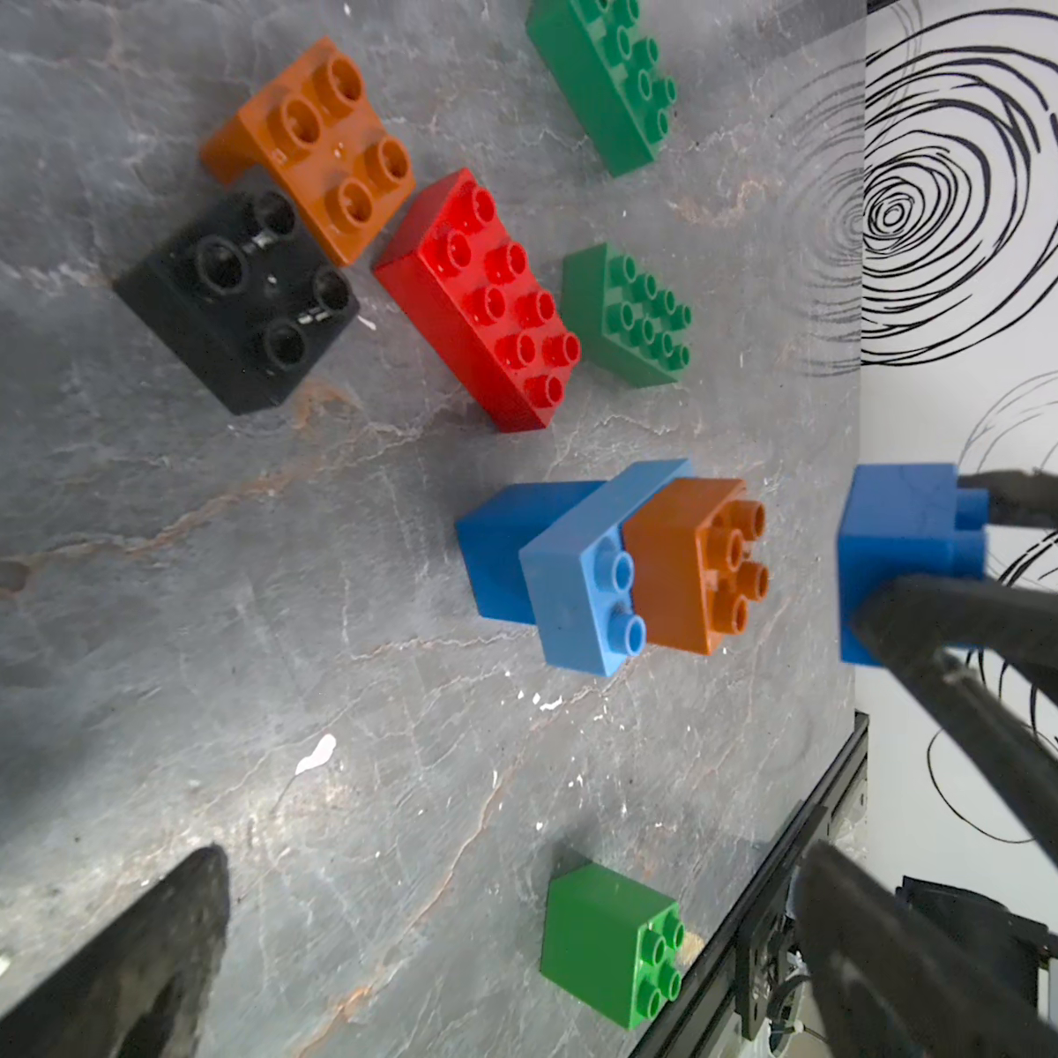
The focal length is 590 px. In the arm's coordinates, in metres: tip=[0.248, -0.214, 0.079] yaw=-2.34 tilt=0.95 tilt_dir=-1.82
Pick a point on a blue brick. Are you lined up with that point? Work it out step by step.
Blue brick: at (897, 541)
Where the gripper would land if lowered vertically: (276, 752)
Gap right in the image ≈ 0.065 m
Gap up in the image ≈ 0.048 m
Image right, in the arm's axes = (cos(yaw), sin(yaw)) = (cos(-2.34), sin(-2.34)) = (-0.696, -0.718)
Image up, in the arm's axes = (-sin(yaw), cos(yaw)) = (0.718, -0.696)
Move = gap right × image right + gap up × image up = 0.065 × (-0.696, -0.718) + 0.048 × (0.718, -0.696) = (-0.011, -0.080) m
Goal = tip + move = (0.248, -0.214) + (-0.011, -0.080) = (0.237, -0.294) m
Length of the move = √((-0.011)² + (-0.080)²) = 0.081 m
Lined up (within 0.02 m)? 0.081 ≥ 0.02, so no
